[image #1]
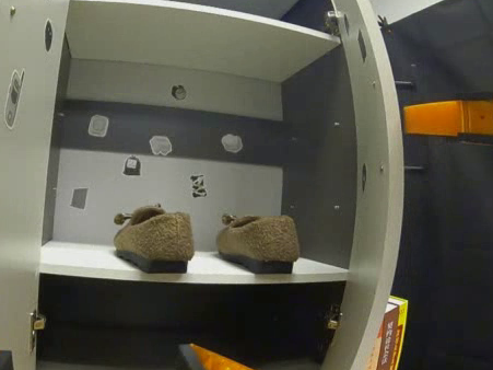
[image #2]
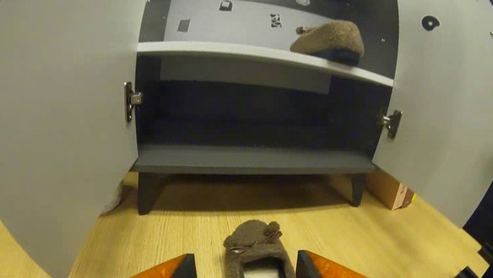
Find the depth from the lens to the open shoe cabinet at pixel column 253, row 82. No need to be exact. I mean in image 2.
Approx. 25 inches.
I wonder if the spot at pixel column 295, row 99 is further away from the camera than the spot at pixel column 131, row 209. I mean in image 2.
Yep.
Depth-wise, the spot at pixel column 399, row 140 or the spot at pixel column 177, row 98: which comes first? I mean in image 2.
The spot at pixel column 399, row 140.
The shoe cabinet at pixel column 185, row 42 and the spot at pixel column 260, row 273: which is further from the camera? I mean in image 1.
The shoe cabinet at pixel column 185, row 42.
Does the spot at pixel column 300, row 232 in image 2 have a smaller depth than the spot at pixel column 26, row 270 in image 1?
Nope.
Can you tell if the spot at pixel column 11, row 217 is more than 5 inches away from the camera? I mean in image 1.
Yep.
